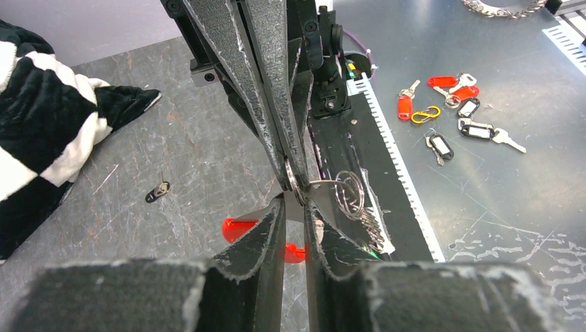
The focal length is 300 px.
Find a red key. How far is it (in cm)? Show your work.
Location: (442, 81)
Endpoints: (428, 81), (457, 81)
Size in the image = 457 - 428 = 29 px
Actual size ~ 4.9 cm
Distance from the camera = focal length * actual size / size in the image = 300 * 4.9 / 29 = 50.7 cm
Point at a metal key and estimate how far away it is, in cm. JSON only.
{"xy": [501, 137], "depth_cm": 46.0}
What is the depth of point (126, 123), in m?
0.61
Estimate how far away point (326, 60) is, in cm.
52.9
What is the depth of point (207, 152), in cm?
54.6
